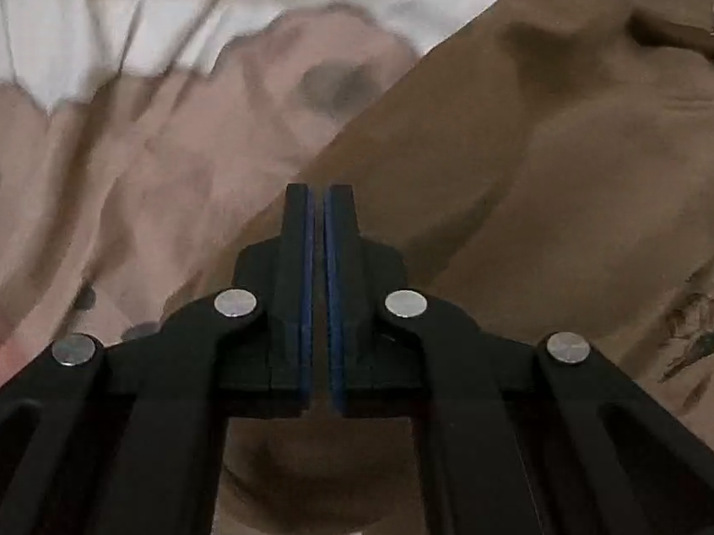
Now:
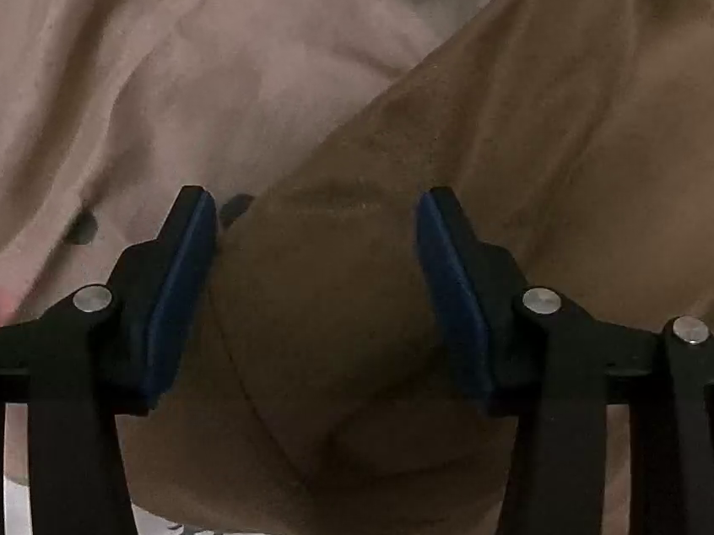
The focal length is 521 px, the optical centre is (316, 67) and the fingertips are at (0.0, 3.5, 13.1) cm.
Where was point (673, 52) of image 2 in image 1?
[574, 124]
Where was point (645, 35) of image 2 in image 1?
[543, 111]
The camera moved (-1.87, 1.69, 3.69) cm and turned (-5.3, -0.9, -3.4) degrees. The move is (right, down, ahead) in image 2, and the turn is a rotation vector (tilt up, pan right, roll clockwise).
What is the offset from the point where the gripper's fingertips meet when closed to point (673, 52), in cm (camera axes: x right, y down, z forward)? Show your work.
Match in image 1: (574, 124)
Lens distortion: too large to triangulate
Depth by eye ≈ 13.7 cm
Right of the camera ≈ 11.3 cm
Down from the camera ≈ -0.5 cm
Offset = (right, down, depth) - fingertips = (11.3, -0.5, 13.7) - (0.0, 3.5, 13.1) = (11.3, -4.0, 0.6) cm
Would the fingertips close on that exact spot? no
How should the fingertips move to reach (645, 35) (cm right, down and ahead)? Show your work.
Match in image 1: (543, 111)
Lens distortion: too large to triangulate
Depth by eye ≈ 13.8 cm
Right of the camera ≈ 10.2 cm
Down from the camera ≈ -1.0 cm
Offset = (right, down, depth) - fingertips = (10.2, -1.0, 13.8) - (0.0, 3.5, 13.1) = (10.2, -4.5, 0.7) cm
Would the fingertips close on that exact spot? no
